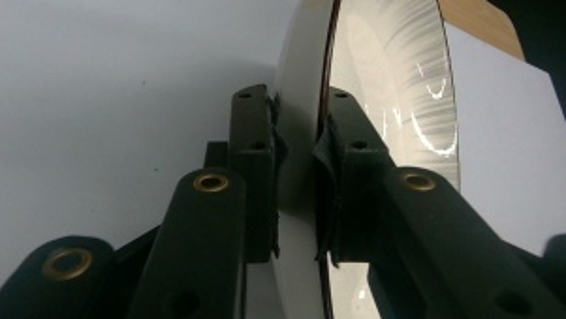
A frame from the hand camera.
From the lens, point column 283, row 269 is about 0.103 m away.
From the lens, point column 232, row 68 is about 0.180 m away.
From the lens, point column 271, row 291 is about 0.164 m away.
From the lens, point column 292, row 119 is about 0.105 m away.
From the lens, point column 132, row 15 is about 0.152 m away.
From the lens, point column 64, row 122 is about 0.126 m away.
